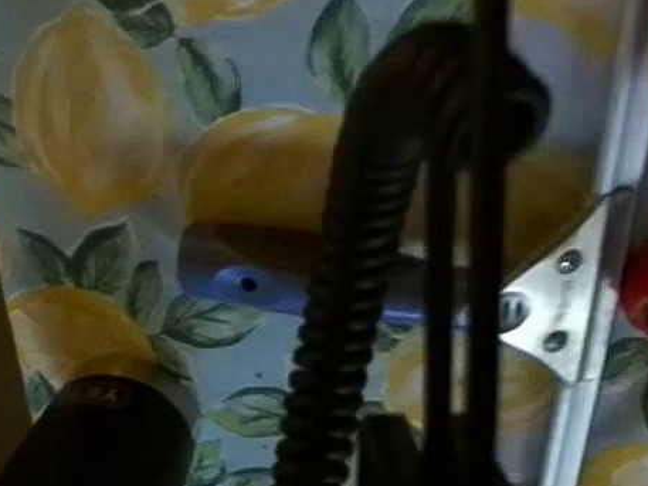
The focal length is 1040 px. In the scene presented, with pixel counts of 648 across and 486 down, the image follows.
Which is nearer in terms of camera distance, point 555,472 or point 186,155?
point 186,155

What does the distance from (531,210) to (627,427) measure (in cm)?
11.4

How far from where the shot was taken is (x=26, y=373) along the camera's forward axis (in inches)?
19.77

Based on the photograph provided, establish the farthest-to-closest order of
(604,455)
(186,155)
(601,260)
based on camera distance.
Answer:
(604,455) > (186,155) > (601,260)

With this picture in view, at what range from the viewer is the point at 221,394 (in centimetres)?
48.9

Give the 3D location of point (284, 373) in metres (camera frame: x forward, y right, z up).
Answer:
(0.475, -0.019, -0.060)

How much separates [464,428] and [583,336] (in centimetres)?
25.9

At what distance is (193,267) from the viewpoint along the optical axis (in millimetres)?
410

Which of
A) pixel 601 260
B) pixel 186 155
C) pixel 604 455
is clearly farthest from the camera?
pixel 604 455

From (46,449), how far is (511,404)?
20.2 centimetres

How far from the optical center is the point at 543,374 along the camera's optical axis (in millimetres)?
441

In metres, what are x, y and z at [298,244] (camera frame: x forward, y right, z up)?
(0.411, -0.011, -0.001)

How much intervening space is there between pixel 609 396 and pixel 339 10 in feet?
0.65

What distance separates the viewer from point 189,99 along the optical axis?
405 millimetres

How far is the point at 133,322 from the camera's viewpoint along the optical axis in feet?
1.55

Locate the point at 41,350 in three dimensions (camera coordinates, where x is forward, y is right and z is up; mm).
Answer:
(492, -137, -52)

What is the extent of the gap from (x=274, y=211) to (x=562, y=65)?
0.403 ft

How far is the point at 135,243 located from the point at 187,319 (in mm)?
44

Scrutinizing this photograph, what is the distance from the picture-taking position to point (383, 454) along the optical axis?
0.15 meters

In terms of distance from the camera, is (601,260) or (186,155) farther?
(186,155)

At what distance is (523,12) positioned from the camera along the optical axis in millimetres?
365

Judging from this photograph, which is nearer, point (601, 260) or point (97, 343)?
point (601, 260)

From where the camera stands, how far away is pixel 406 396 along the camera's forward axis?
1.525 ft
